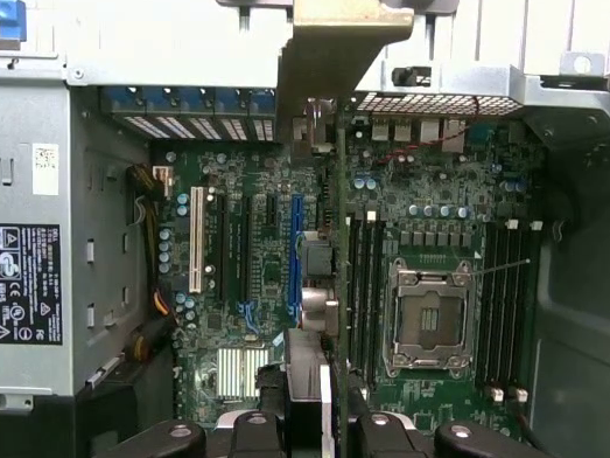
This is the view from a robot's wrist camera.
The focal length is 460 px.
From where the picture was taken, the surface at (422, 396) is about 39.4 centimeters away.
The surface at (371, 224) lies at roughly 38.2 centimeters from the camera.
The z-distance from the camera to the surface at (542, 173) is 39.3 centimeters.
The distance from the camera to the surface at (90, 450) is 24.7 centimeters.
